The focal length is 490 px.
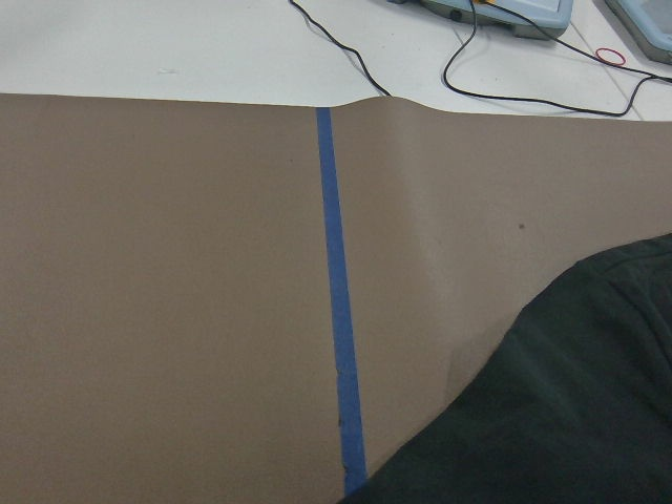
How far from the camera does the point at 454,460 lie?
212 mm

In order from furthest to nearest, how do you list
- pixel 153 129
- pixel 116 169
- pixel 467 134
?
pixel 467 134 → pixel 153 129 → pixel 116 169

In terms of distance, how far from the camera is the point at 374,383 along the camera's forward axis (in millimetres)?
234

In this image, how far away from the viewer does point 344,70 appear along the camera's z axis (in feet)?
1.921

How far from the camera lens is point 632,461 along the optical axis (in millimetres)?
216

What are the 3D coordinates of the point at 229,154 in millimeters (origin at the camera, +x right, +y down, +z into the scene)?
(-71, -66, 323)

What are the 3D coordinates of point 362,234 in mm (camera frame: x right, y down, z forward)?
(16, -12, 291)

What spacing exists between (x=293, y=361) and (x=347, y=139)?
173mm

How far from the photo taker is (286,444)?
213 millimetres

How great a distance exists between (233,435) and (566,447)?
14.7 cm

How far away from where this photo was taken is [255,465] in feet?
0.676

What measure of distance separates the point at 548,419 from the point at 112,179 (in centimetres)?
27.4

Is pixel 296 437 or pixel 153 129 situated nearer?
pixel 296 437

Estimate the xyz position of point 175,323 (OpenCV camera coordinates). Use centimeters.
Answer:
(-8.0, 3.4, 24.3)

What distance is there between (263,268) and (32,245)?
0.410 ft

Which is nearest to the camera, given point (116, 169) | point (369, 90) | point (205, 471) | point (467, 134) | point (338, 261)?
point (205, 471)

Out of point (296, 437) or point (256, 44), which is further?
point (256, 44)

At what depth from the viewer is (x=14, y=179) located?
0.955 ft

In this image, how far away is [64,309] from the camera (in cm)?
24.2

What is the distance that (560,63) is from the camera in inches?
25.70

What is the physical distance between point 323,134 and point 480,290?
15.4 cm

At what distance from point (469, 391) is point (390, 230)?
0.107 metres

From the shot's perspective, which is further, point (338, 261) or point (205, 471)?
point (338, 261)
